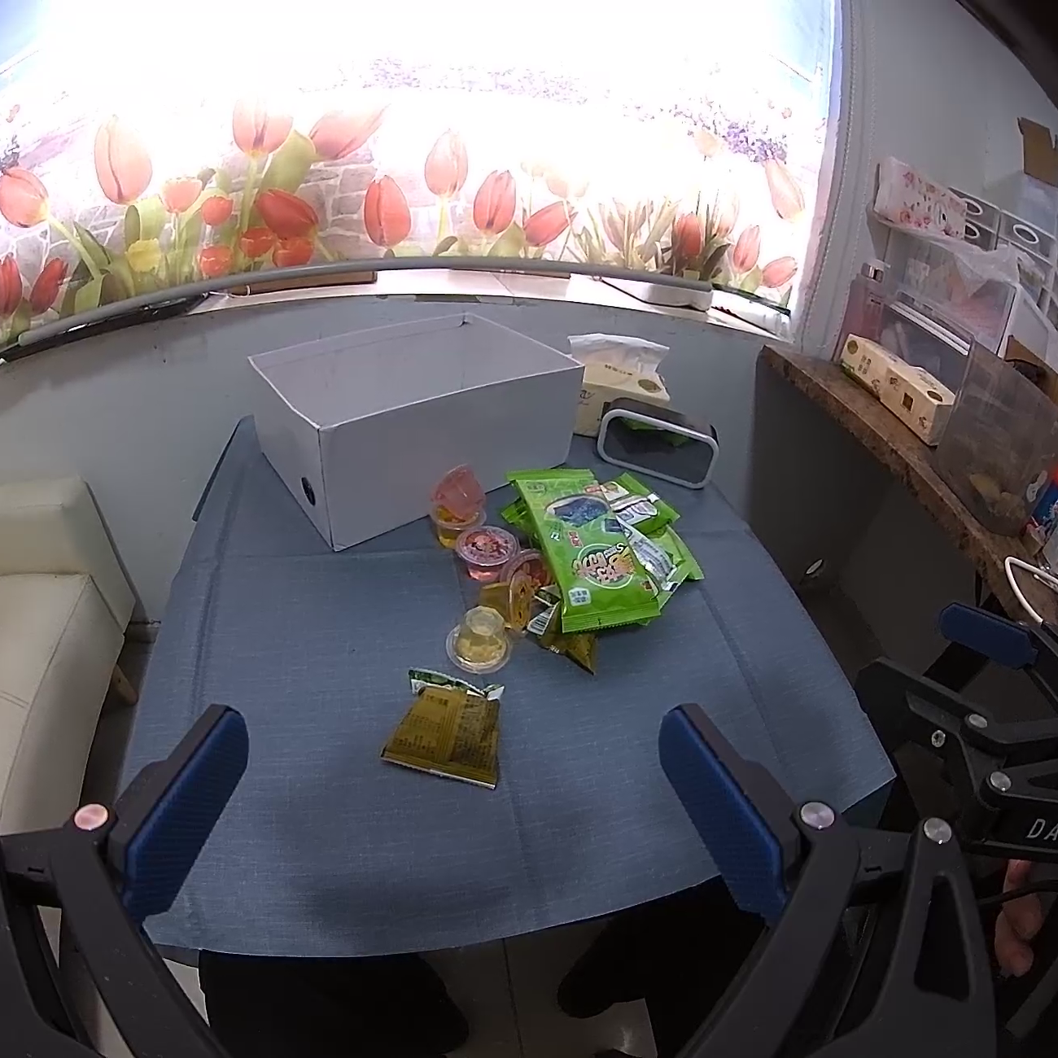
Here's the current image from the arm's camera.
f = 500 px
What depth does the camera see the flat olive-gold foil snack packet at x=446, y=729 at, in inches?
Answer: Somewhere near 11.5 in.
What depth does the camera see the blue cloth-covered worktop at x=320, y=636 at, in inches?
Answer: Somewhere near 14.1 in.
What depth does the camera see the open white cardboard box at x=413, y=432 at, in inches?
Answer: Somewhere near 15.6 in.
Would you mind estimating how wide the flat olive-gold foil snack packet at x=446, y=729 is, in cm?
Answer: Best guess: 5.9 cm.
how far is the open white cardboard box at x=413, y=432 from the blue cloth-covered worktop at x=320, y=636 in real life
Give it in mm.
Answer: The distance is about 177 mm.
